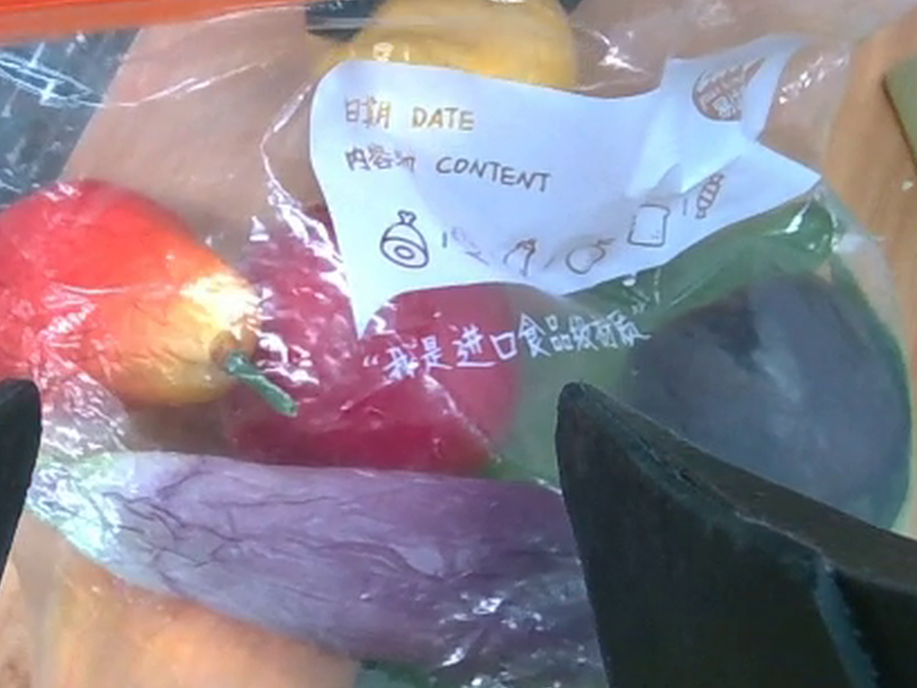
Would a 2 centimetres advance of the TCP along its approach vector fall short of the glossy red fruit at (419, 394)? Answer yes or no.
no
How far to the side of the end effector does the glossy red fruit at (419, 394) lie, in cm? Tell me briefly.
2.3 centimetres right or so.
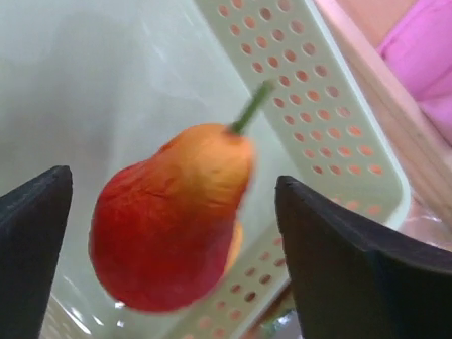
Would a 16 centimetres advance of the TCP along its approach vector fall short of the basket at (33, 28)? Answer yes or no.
no
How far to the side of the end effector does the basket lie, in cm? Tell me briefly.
8.5 centimetres left or so.
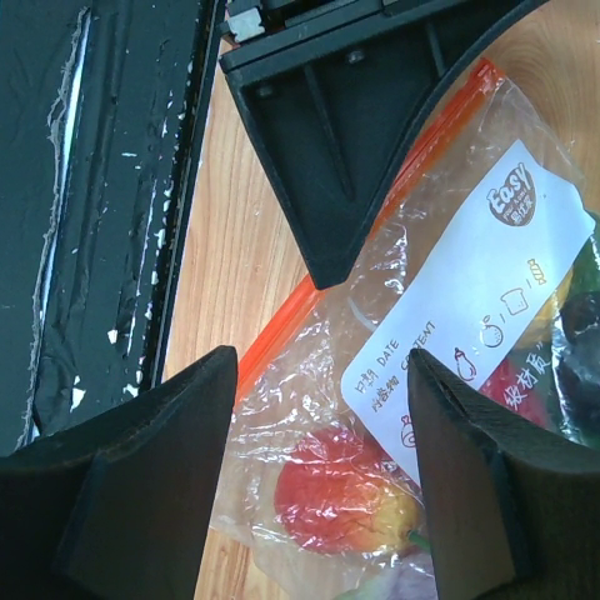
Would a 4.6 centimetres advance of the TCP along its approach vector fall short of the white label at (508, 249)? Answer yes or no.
yes
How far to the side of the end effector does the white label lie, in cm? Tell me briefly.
7.4 centimetres right or so.
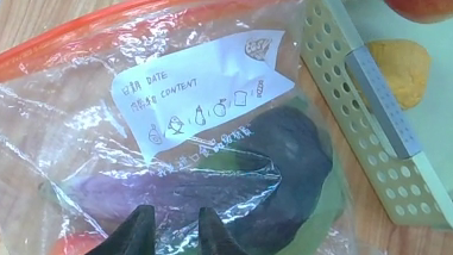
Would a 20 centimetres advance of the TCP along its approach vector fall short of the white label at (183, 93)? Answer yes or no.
no
